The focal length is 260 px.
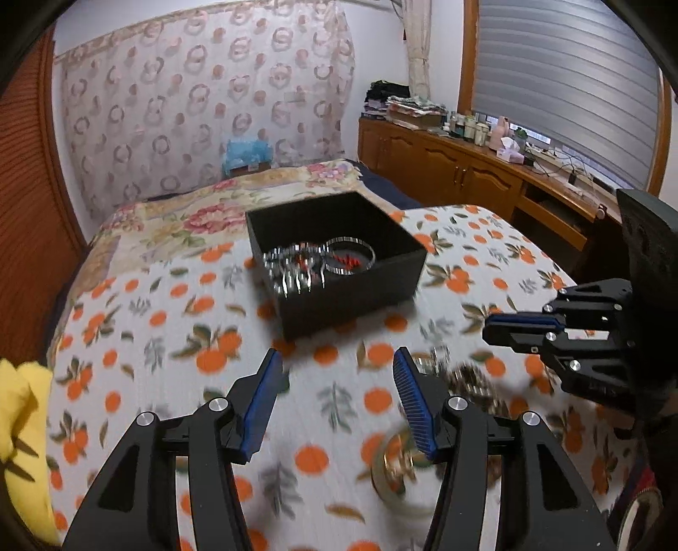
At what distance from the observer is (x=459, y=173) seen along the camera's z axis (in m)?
1.295

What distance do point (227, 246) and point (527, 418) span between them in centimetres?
31.6

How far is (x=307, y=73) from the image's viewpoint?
147.1 cm

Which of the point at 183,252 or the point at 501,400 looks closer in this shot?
the point at 501,400

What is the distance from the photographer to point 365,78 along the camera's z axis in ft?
5.478

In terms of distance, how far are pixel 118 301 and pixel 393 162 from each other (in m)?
1.953

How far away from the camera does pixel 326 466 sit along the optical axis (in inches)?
5.35

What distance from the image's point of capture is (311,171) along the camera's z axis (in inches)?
51.18

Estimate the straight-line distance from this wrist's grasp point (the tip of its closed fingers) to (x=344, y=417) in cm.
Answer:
6.1

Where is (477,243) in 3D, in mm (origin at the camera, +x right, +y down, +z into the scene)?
(195, -64, 327)

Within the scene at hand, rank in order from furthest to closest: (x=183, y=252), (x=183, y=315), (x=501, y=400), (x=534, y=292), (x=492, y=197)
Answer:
(x=492, y=197)
(x=183, y=252)
(x=534, y=292)
(x=183, y=315)
(x=501, y=400)

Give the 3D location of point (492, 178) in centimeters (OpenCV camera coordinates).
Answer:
(80.7, -57.8, 111.1)

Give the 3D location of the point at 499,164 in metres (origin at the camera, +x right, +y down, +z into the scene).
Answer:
(0.821, -0.636, 1.038)

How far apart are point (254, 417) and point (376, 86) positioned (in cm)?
232.4

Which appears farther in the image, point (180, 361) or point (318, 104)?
point (318, 104)

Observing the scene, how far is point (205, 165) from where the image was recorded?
5.343 feet

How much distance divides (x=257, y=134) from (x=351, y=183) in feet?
3.461

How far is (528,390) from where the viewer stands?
0.169m

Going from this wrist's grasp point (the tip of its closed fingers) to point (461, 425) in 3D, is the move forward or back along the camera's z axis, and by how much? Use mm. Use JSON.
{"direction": "back", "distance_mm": 66}

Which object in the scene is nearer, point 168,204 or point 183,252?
point 183,252

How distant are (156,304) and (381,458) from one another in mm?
249

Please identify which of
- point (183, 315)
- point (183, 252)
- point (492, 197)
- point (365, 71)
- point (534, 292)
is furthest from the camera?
point (365, 71)

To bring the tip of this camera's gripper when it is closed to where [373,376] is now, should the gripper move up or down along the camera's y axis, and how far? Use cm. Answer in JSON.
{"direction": "down", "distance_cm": 3.0}

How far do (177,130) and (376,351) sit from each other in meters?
2.016

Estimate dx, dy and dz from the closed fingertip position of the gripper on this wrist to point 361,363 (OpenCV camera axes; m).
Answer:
(0.017, 0.022, 0.062)

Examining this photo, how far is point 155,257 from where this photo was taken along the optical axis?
74.1 centimetres

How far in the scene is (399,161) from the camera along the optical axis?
170.9 cm
